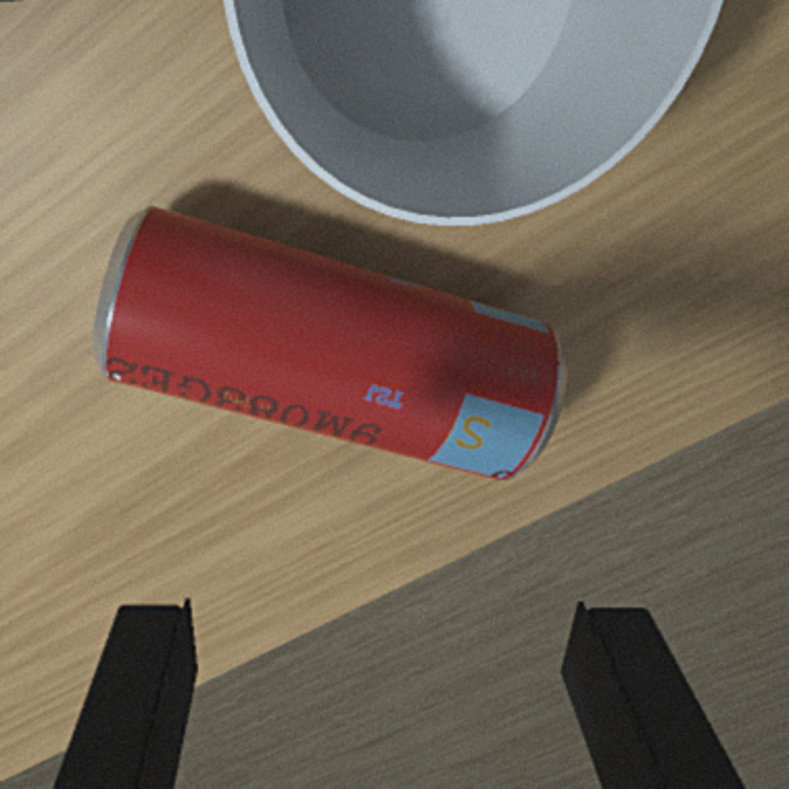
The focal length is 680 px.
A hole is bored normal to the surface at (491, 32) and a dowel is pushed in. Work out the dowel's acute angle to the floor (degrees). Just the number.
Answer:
90
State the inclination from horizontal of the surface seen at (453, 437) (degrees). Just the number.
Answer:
12
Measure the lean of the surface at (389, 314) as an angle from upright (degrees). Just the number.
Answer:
34
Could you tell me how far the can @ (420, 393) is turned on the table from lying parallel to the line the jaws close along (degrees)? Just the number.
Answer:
16
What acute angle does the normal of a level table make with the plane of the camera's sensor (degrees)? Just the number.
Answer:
61
